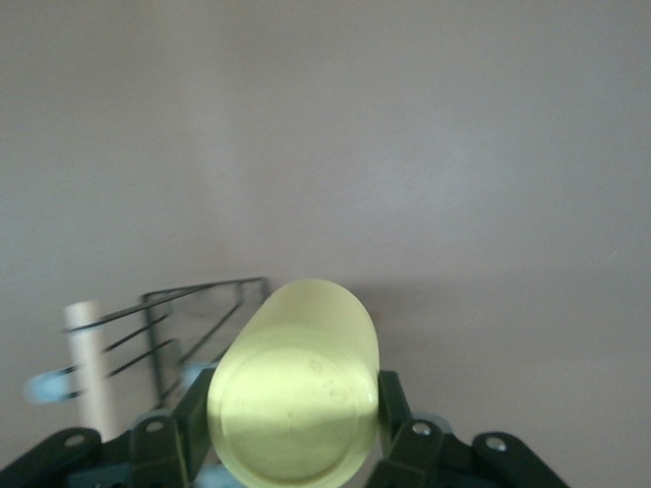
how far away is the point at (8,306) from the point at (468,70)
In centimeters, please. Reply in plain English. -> Measured point to point, the point at (468,70) and the point at (8,306) are 53.7 cm apart.
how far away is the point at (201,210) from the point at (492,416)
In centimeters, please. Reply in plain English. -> Measured point to point, the point at (492,416) and the point at (201,210) are 34.7 cm apart.
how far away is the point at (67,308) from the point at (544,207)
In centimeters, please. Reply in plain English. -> Measured point to point, the point at (544,207) and the point at (67,308) are 49.3 cm apart.
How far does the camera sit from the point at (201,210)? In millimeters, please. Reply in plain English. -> The camera sees the point at (201,210) at a depth of 398 mm.
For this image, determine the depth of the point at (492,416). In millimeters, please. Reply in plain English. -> The camera is separated from the point at (492,416) by 370 mm.
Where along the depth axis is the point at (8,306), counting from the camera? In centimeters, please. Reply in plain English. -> Along the camera's viewing axis, the point at (8,306) is 42.8 cm out.
